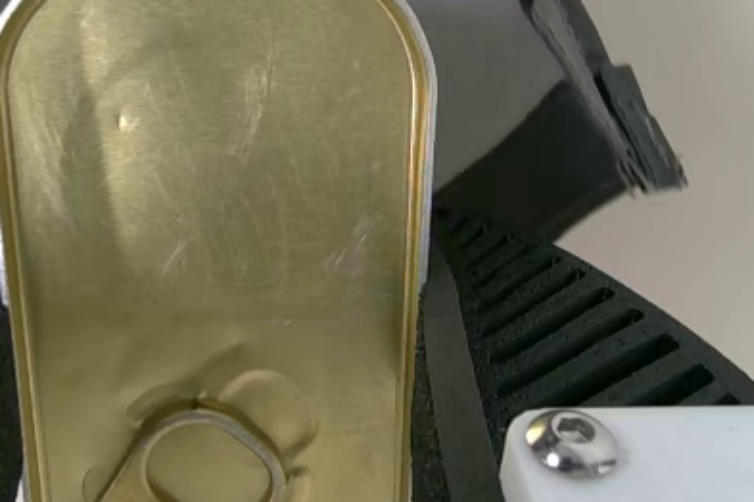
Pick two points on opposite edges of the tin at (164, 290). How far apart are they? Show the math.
Actual size ≈ 5.3 cm
Opposite edges: (2, 290), (419, 290)
Apparent size = 419 − 2 = 417 px
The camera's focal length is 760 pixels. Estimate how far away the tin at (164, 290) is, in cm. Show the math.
Depth = focal length × actual size / apparent size = 760 × 5.3 / 417 = 9.7 cm
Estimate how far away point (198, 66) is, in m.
0.09
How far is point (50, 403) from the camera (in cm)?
9.8
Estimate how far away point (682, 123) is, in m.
0.26
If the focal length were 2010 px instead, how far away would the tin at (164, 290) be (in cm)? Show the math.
Depth = focal length × actual size / apparent size = 2010 × 5.3 / 417 = 25.5 cm
